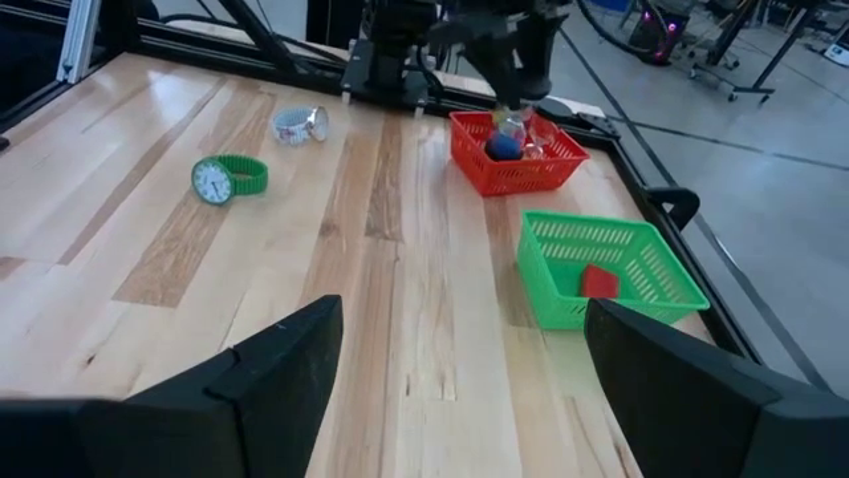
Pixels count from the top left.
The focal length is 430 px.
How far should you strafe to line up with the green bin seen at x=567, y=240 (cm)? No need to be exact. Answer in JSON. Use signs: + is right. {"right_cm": 14}
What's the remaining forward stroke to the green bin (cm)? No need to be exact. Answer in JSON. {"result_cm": 32}
